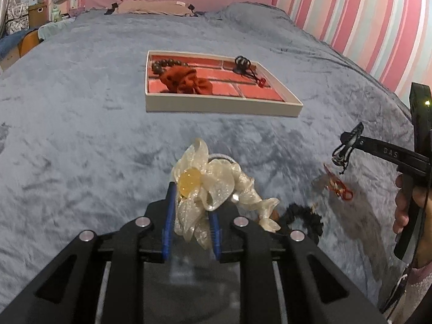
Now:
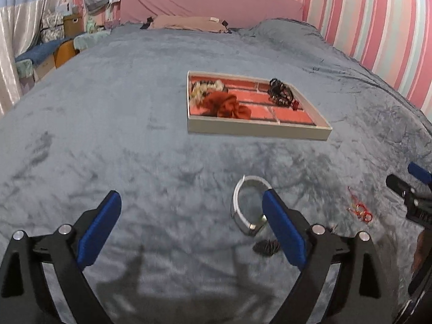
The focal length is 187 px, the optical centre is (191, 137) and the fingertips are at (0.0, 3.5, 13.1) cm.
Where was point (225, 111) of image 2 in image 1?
[185, 87]
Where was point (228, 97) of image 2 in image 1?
[188, 72]
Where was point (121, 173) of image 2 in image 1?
[75, 159]
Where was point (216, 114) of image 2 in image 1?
[176, 91]
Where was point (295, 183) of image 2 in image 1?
[266, 161]
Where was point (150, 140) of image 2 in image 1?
[105, 121]
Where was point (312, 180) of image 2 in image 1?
[285, 157]
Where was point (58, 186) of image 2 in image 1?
[13, 178]
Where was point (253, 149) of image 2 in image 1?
[218, 125]
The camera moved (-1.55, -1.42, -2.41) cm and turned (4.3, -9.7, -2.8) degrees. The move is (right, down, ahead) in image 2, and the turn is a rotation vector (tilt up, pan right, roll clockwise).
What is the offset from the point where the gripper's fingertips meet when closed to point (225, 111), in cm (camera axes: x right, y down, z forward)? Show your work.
Match in image 1: (185, 87)
Lens distortion: small
Corrected for the turn = (185, 87) rotated by (-4.3, 9.7, 2.8) degrees = (219, 102)
Parallax in y = 102 - 111 = -9 px, too small to triangulate
Depth ≈ 33.9 cm
Right of the camera ≈ 6.3 cm
Down from the camera ≈ -4.9 cm
Offset = (right, down, depth) - fingertips = (6.3, -4.9, 33.9) - (0.0, 3.5, 13.1) = (6.3, -8.4, 20.8) cm
Would the fingertips close on that exact spot? no
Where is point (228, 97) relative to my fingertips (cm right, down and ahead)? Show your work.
Match in image 1: (188, 72)
Lens distortion: too large to triangulate
Depth ≈ 33.7 cm
Right of the camera ≈ 7.0 cm
Down from the camera ≈ -7.4 cm
Offset = (right, down, depth) - fingertips = (7.0, -7.4, 33.7) - (0.0, 3.5, 13.1) = (7.0, -10.9, 20.6) cm
Would the fingertips close on that exact spot? no
